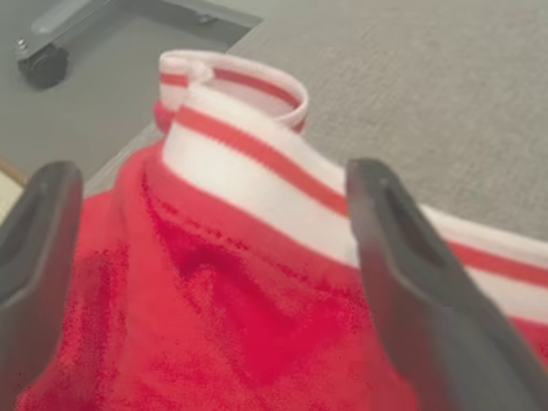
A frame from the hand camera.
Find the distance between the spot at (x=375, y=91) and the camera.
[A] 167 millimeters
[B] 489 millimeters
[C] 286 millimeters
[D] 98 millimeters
[C] 286 millimeters
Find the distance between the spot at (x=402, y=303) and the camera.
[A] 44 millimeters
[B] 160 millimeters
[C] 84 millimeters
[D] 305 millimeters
[C] 84 millimeters
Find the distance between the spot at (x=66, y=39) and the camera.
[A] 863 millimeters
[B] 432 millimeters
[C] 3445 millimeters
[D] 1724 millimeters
[A] 863 millimeters
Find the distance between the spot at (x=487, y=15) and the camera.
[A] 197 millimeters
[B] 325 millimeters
[B] 325 millimeters
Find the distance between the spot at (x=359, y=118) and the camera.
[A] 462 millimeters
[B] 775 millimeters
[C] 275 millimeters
[C] 275 millimeters
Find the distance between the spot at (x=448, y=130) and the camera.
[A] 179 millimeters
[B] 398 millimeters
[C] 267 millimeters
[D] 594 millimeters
[C] 267 millimeters
